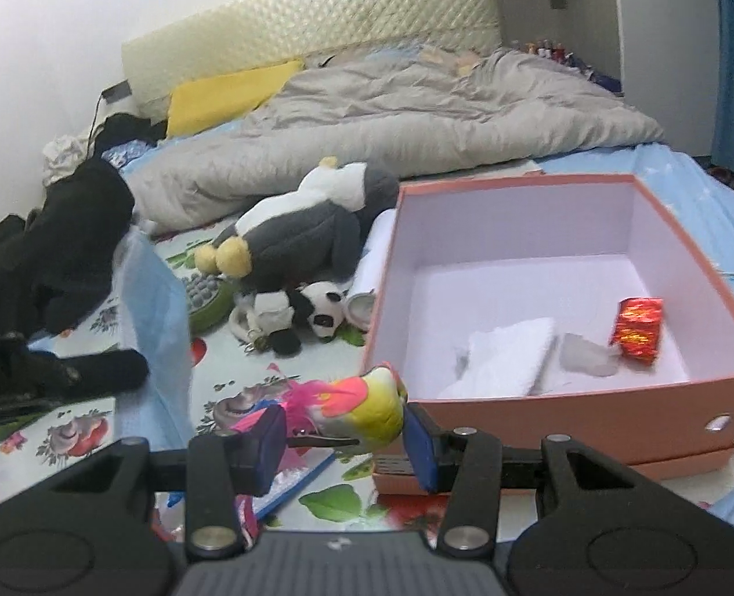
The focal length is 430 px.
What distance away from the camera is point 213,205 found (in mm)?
807

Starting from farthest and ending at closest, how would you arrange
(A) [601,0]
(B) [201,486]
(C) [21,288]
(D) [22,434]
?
(A) [601,0] > (C) [21,288] > (D) [22,434] > (B) [201,486]

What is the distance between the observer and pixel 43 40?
1.491 metres

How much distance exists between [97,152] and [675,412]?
217.8 centimetres

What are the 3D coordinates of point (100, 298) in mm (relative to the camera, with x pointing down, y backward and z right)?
(-2, -666, -475)

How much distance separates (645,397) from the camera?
0.725 feet

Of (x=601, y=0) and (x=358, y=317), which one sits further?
(x=601, y=0)

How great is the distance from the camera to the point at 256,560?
0.054m

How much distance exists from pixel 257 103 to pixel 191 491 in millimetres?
1784

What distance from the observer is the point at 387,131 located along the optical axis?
0.771 m

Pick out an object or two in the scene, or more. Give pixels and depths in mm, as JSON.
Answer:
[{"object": "white folded cloth", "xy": [503, 352], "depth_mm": 394}, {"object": "small colourful parrot toy", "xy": [364, 405], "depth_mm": 149}, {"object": "bed", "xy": [451, 102], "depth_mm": 925}, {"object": "open pink box", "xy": [643, 201], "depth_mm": 432}, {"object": "small panda toy", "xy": [318, 311], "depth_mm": 479}]

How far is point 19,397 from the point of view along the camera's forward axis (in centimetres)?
10.4

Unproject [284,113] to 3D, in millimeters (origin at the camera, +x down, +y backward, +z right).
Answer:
(-521, -1118, -225)

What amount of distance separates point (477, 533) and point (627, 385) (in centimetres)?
37.6

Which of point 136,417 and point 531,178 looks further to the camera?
point 531,178

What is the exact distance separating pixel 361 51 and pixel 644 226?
171.9 centimetres

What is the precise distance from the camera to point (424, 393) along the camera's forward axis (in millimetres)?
405

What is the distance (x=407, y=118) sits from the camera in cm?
79.2
